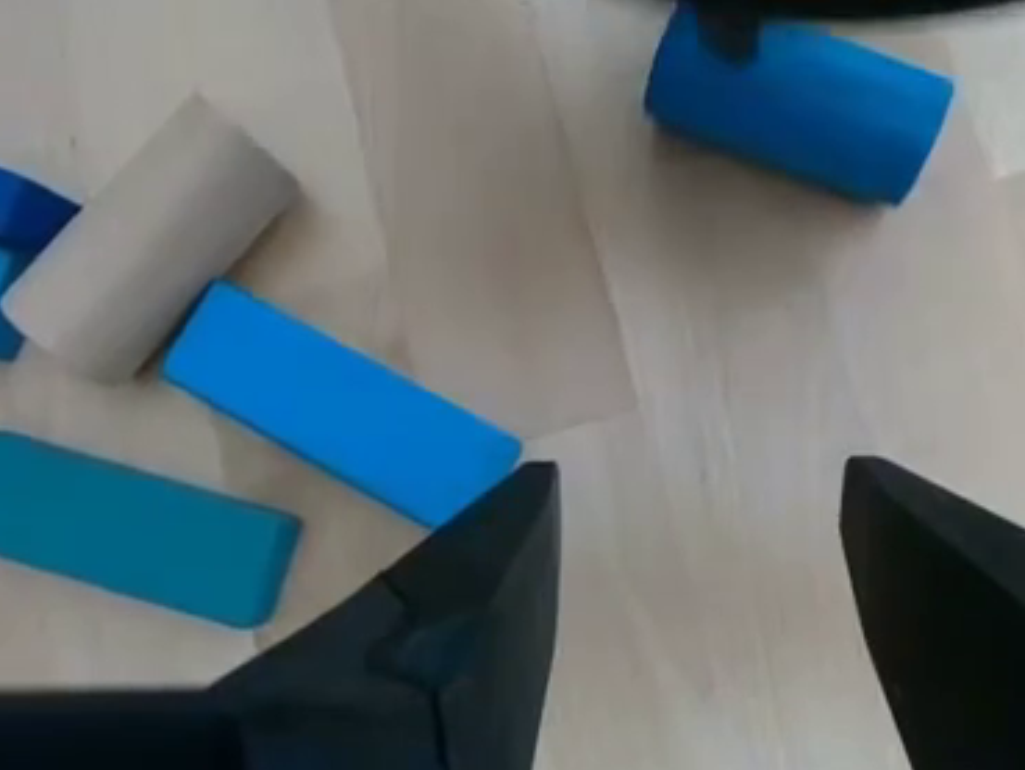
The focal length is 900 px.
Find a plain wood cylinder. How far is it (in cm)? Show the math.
Location: (98, 301)
Opposite edges: (52, 352), (249, 137)
Apparent size = √((249 - 52)² + (352 - 137)²) = 292 px
Actual size ≈ 6.0 cm
Distance from the camera = focal length · actual size / apparent size = 900 · 6.0 / 292 = 18.5 cm
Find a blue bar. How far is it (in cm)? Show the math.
Location: (68, 512)
Opposite edges: (100, 588), (134, 470)
Apparent size = √((134 - 100)² + (588 - 470)²) = 123 px
Actual size ≈ 2.5 cm
Distance from the camera = focal length · actual size / apparent size = 900 · 2.5 / 123 = 18.3 cm
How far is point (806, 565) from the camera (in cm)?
19.5
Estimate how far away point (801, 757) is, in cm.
18.8
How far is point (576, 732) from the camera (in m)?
0.191
